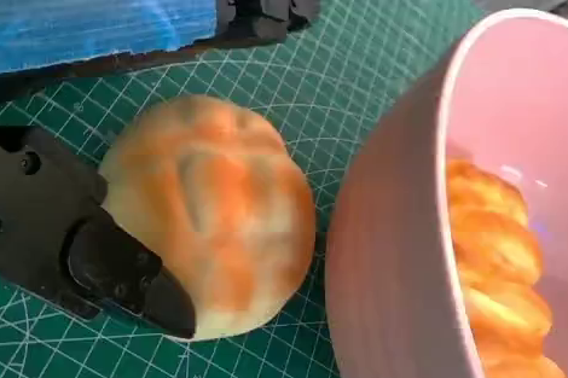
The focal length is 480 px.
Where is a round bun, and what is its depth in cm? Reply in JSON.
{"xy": [209, 189], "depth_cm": 13.5}
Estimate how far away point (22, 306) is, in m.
0.143
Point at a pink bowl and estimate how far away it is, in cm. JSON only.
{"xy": [513, 100], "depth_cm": 19.8}
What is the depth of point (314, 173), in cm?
21.9
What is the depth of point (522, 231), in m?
0.175
